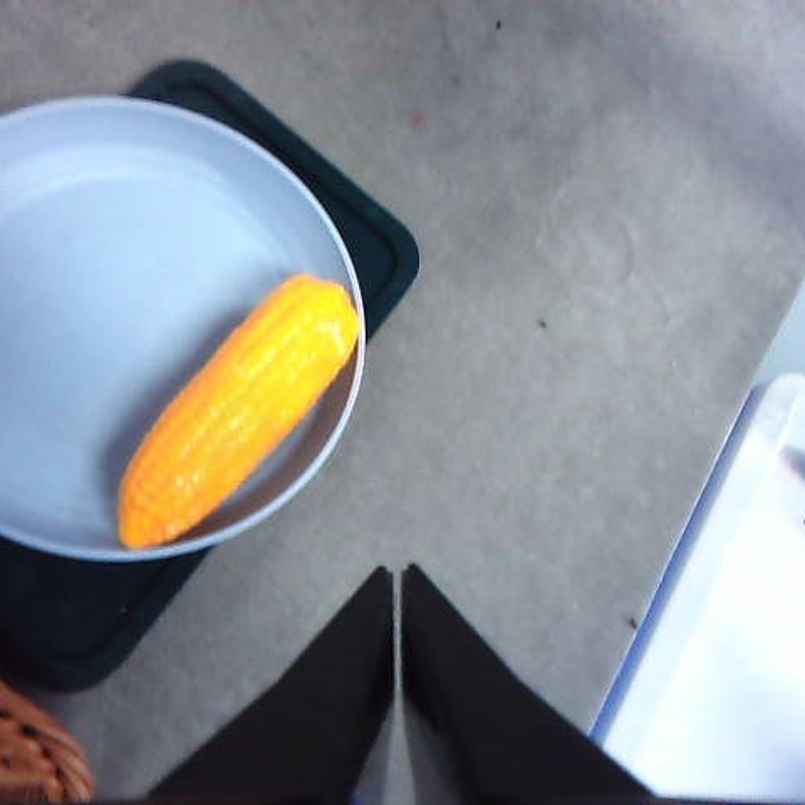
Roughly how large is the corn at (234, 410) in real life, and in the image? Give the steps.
Actual size ~ 14.0 cm
Edges: (120, 540), (342, 289)
Apparent size = sqrt((342 - 120)**2 + (540 - 289)**2) = 335 px
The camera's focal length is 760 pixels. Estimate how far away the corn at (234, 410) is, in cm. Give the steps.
Depth = focal length * actual size / apparent size = 760 * 14.0 / 335 = 31.8 cm
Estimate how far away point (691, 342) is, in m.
0.456
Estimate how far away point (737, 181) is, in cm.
50.0
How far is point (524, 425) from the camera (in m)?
0.410
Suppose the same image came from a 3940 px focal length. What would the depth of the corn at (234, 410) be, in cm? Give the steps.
Depth = focal length * actual size / apparent size = 3940 * 14.0 / 335 = 164.7 cm
